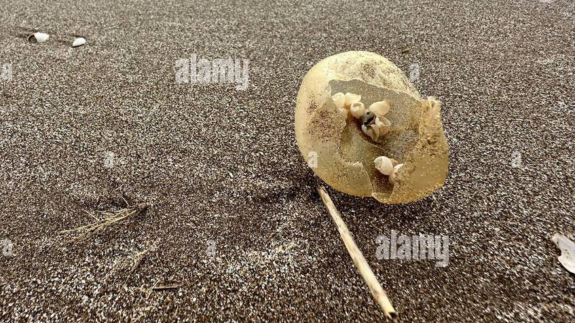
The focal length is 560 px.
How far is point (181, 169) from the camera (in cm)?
29.9
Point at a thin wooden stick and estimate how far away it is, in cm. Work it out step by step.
Location: (358, 257)
Endpoints: (318, 186), (391, 317)
Size in pixels = √((391 − 318)² + (317 − 186)²) = 150 px
Physical size ≈ 6.3 cm
Depth = focal length × physical size / size in pixels = 560 × 6.3 / 150 = 23.5 cm
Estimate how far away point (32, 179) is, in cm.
29.2
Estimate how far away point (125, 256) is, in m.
0.247
